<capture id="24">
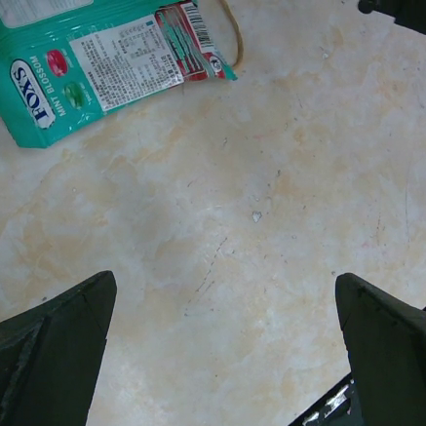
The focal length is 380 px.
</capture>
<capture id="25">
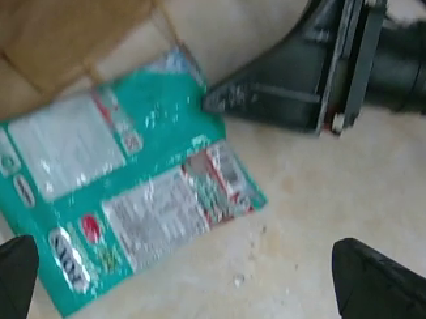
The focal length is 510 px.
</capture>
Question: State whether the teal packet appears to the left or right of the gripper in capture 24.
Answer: left

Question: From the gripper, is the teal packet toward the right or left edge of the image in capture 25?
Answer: left

